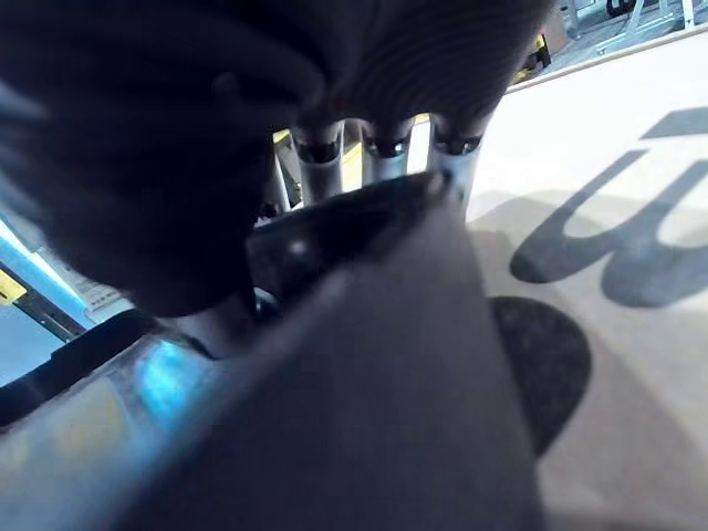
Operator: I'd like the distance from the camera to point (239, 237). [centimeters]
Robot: 6.8 cm
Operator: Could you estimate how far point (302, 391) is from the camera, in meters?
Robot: 0.065 m
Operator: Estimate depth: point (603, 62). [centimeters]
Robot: 19.4 cm
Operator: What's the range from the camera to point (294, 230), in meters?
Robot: 0.094 m
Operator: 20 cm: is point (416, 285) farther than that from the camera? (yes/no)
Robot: no
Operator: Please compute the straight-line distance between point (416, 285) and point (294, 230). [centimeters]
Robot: 3.6 cm
